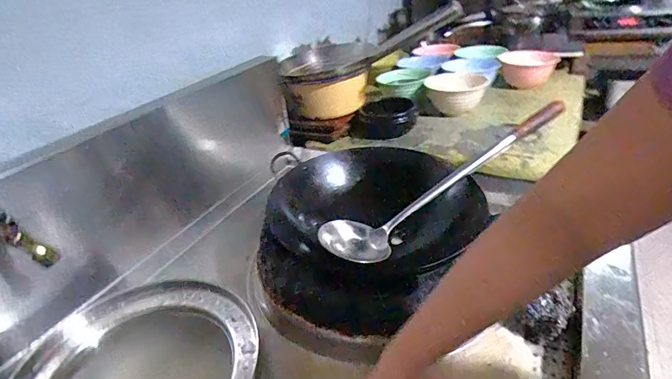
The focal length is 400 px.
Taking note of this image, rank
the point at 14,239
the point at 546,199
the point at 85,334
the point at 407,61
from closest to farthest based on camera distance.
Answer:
the point at 546,199 → the point at 14,239 → the point at 85,334 → the point at 407,61

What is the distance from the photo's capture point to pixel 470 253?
357 millimetres

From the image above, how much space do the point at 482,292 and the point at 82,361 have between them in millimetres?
516

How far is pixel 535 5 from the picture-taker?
171.4 centimetres

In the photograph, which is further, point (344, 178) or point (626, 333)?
point (344, 178)

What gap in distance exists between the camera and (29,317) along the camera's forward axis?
0.547 metres

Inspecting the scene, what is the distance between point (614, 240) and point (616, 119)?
3.59 inches

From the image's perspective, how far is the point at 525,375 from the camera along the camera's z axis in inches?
19.34

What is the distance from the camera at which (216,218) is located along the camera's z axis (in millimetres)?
800

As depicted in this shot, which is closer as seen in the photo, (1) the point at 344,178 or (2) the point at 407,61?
(1) the point at 344,178

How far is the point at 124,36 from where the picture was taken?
0.568 m

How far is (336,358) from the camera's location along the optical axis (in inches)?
20.73

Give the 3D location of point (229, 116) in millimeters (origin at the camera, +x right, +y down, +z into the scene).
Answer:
(-245, -167, 918)

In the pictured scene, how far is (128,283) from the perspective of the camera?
0.653 m

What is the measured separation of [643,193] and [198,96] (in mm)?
713

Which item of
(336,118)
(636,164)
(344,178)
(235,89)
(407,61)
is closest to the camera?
(636,164)

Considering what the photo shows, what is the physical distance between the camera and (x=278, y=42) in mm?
1049

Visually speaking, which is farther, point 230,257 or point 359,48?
point 359,48

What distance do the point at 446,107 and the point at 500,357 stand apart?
2.217 ft

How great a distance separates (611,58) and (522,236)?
1.526 metres

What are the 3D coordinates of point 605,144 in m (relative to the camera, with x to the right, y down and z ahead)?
(0.202, -0.034, 0.298)

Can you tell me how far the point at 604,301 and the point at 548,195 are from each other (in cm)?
30.1

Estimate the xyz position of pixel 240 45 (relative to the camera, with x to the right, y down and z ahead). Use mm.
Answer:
(-227, -343, 947)
